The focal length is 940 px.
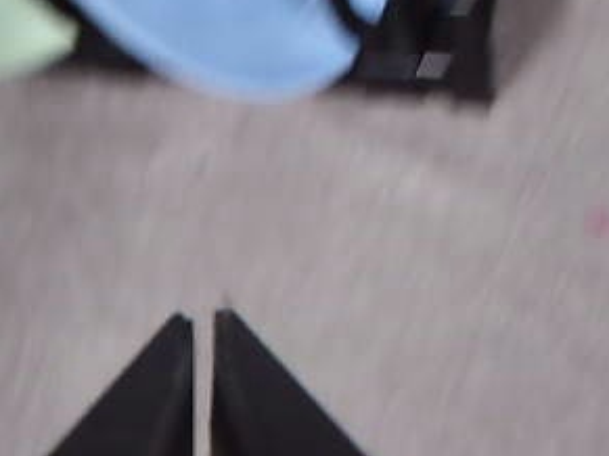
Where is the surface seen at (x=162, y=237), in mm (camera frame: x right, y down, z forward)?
(-60, 4, 396)

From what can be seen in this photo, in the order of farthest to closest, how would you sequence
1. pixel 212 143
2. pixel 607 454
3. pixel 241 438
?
pixel 212 143 > pixel 607 454 > pixel 241 438

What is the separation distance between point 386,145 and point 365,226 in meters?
0.036

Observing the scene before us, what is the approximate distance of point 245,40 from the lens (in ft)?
1.190

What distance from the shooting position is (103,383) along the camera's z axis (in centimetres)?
38.0

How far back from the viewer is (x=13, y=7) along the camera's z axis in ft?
1.314

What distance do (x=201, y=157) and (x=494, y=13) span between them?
137 millimetres

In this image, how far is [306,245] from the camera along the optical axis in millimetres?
383

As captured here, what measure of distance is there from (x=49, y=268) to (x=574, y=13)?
24.2 centimetres

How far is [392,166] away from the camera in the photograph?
0.386 metres

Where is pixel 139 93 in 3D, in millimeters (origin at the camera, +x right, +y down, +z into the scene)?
(-75, -61, 421)

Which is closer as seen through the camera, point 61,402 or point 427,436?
point 427,436

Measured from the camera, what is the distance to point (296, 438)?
0.090m

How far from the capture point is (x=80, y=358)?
0.384m

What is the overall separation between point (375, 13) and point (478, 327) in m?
0.128

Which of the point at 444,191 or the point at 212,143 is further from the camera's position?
the point at 212,143

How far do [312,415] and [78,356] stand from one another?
306 millimetres

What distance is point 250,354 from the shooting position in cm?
10.9

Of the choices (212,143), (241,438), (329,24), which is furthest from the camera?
(212,143)

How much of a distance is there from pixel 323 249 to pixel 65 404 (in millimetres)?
120

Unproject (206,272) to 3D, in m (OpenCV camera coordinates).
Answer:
(-0.040, 0.018, 0.387)

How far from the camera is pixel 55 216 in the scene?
40.7 cm

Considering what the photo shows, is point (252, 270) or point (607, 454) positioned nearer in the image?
point (607, 454)
